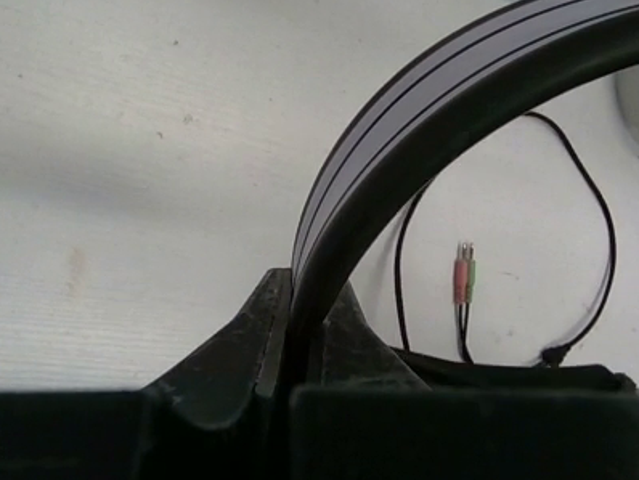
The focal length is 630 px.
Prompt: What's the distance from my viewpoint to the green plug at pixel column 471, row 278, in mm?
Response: 508 millimetres

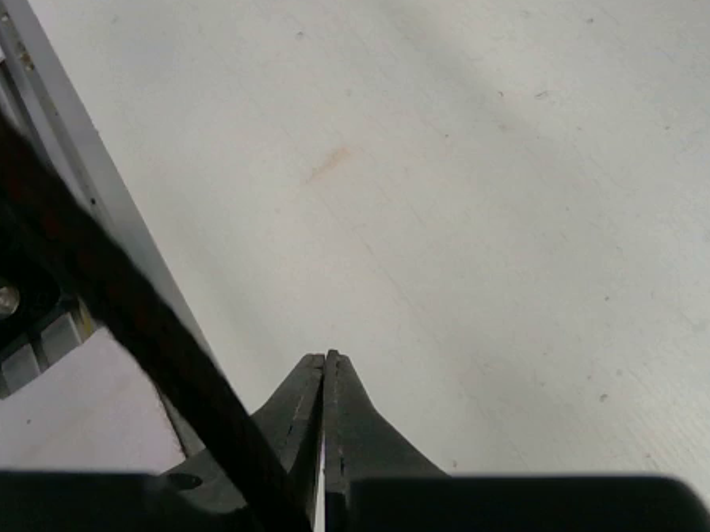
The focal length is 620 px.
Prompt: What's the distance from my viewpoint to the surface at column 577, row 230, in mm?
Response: 273 millimetres

